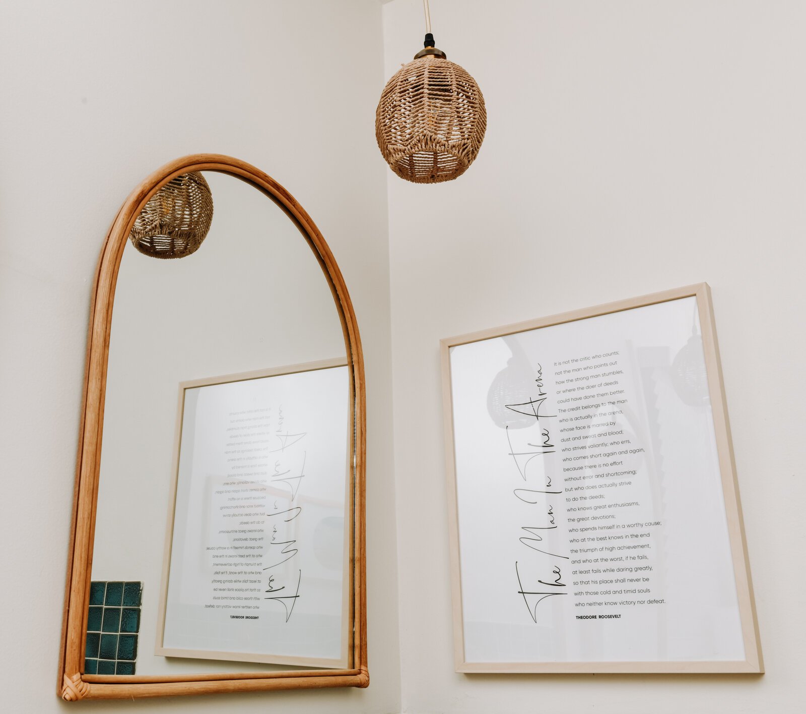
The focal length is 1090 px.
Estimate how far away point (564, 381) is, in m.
2.092
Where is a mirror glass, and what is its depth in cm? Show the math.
Pixel: (225, 458)
Opposite edges: (209, 672), (238, 180)
Apparent size = √((238 - 209)² + (672 - 180)²) = 493 px
Real size ≈ 82.4 cm
Depth = focal length · real size / apparent size = 1090 · 82.4 / 493 = 182.2 cm
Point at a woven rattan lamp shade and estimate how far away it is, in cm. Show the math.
Pixel: (429, 119)
Opposite edges: (423, 182), (438, 50)
Apparent size = √((438 - 423)² + (182 - 50)²) = 133 px
Real size ≈ 22.3 cm
Depth = focal length · real size / apparent size = 1090 · 22.3 / 133 = 182.8 cm
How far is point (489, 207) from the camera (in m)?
2.327
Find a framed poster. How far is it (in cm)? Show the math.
Pixel: (596, 496)
Opposite edges: (577, 312), (612, 670)
Apparent size = √((612 - 577)² + (670 - 312)²) = 360 px
Real size ≈ 66.2 cm
Depth = focal length · real size / apparent size = 1090 · 66.2 / 360 = 200.4 cm
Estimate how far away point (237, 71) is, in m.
2.026
